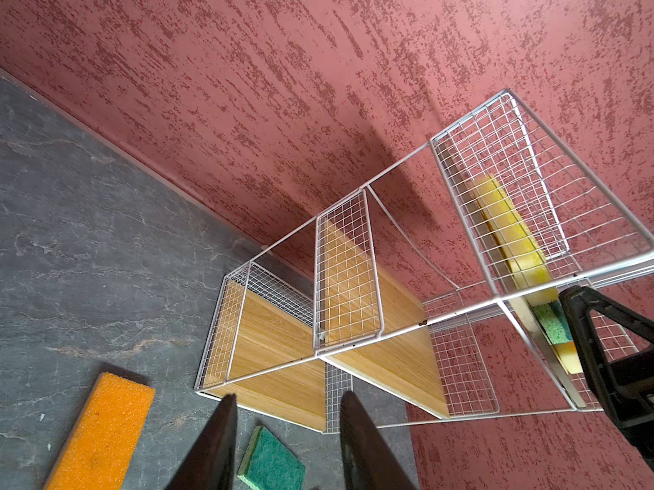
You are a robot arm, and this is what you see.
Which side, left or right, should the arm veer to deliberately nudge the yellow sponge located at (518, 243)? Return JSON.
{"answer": "right"}
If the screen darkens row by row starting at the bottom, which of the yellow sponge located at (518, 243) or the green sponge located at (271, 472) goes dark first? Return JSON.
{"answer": "the green sponge"}
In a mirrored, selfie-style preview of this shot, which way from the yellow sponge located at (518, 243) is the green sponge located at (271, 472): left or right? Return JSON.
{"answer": "right"}
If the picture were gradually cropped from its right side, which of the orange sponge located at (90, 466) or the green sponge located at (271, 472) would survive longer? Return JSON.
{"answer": "the orange sponge"}
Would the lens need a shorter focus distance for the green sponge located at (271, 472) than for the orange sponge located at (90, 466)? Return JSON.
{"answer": "no"}
